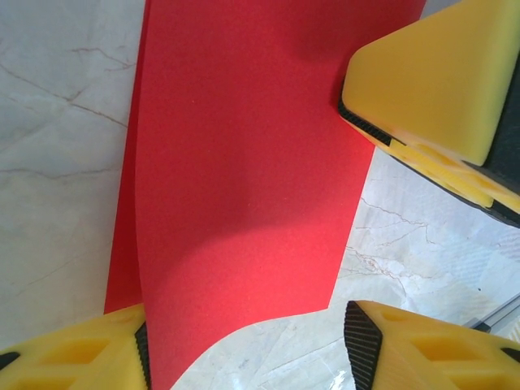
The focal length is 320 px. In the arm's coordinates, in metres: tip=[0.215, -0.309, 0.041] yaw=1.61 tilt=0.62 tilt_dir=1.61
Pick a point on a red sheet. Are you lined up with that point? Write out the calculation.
Red sheet: at (252, 168)
Where the gripper would land, going straight down: (219, 275)
Error right in the picture ~ 0.013 m
Error up in the picture ~ 0.037 m
Picture right, in the arm's axes = (cos(yaw), sin(yaw)) = (cos(1.61), sin(1.61)) = (-0.039, 0.999)
Picture up, in the arm's axes = (-sin(yaw), cos(yaw)) = (-0.999, -0.039)
Move = error right * picture right + error up * picture up = 0.013 * (-0.039, 0.999) + 0.037 * (-0.999, -0.039) = (-0.037, 0.012) m
Goal = tip + move = (0.215, -0.309) + (-0.037, 0.012) = (0.178, -0.297) m
Length of the move = sqrt((-0.037)**2 + 0.012**2) = 0.039 m
Lined up (within 0.02 m)? 0.039 >= 0.02, so no
